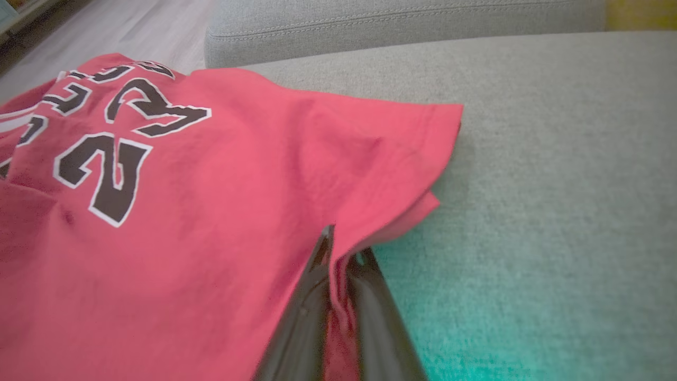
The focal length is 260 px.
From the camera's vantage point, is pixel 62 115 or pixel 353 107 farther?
pixel 62 115

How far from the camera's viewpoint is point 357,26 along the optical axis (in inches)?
12.37

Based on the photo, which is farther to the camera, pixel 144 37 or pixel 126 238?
pixel 144 37

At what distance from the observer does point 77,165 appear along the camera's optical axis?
156mm

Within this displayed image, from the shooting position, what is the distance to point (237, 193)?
125 millimetres

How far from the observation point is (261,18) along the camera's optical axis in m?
0.33

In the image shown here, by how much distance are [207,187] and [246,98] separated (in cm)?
6.3

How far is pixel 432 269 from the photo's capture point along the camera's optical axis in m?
0.10

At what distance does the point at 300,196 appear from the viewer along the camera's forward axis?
0.385ft

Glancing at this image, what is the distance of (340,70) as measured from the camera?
0.19 metres

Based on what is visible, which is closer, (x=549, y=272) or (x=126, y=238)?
(x=549, y=272)

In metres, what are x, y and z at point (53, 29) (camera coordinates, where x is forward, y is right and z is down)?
(1.587, -1.890, -1.203)

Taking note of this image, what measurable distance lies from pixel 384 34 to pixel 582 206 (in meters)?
0.30

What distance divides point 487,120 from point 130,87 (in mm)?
234

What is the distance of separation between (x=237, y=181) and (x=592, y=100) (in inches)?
7.91

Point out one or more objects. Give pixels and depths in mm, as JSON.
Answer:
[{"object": "red jersey", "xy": [211, 201], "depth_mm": 125}]

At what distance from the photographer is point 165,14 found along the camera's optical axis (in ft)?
4.34

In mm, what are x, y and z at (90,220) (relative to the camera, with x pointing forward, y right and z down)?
(136, -133, 5)
